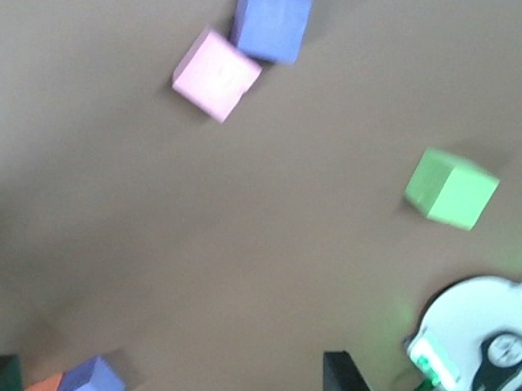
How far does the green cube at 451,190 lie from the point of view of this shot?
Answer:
I'd estimate 55.7 cm.
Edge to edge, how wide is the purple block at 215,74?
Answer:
About 6.6 cm across.
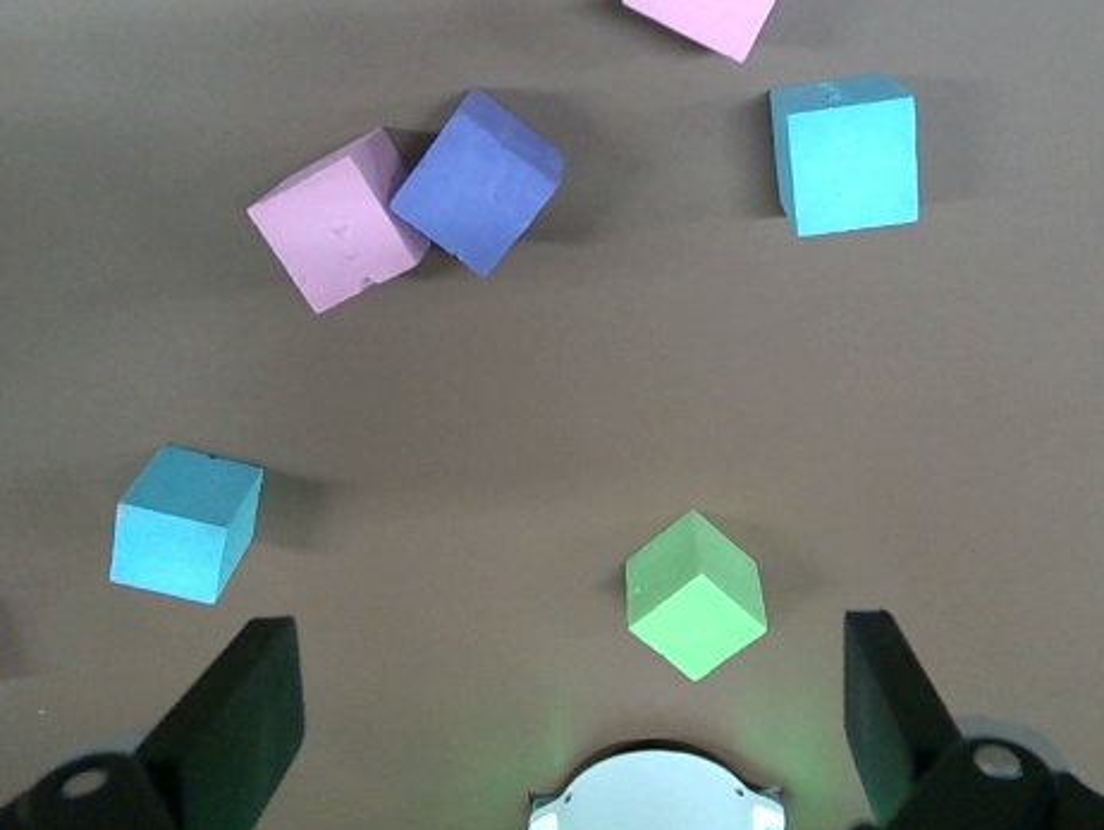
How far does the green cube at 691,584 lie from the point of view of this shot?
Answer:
I'd estimate 53.1 cm.
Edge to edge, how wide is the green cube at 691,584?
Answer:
About 8.2 cm across.
